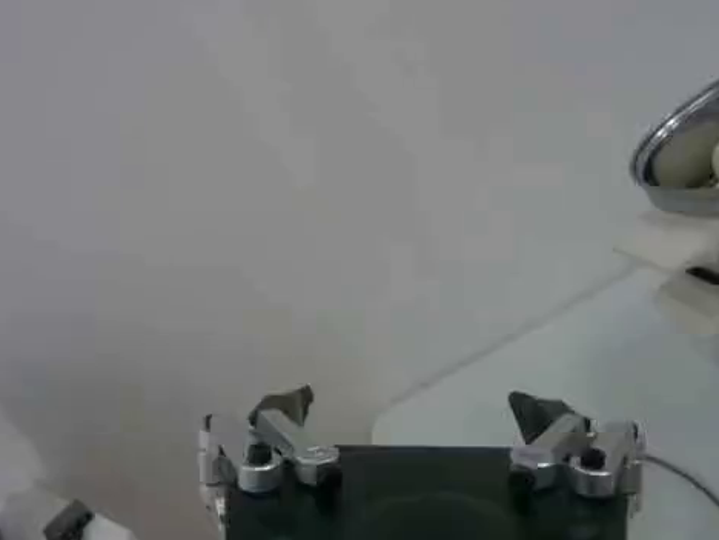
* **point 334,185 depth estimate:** 68 cm
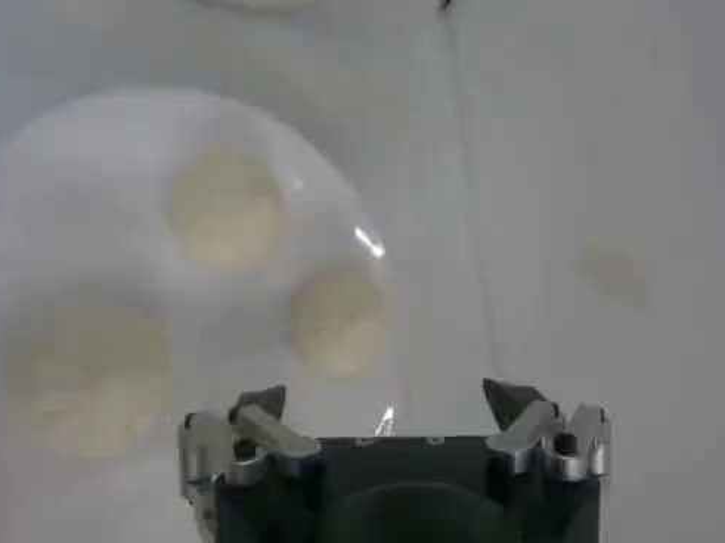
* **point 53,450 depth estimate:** 24 cm
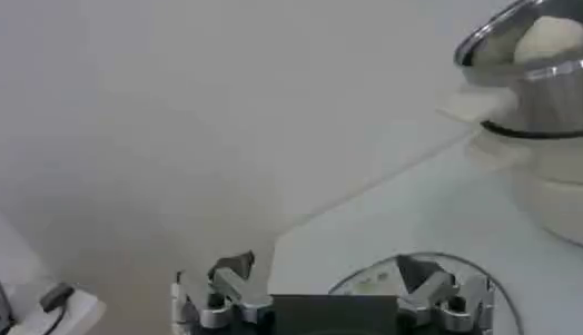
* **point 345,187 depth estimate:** 77 cm
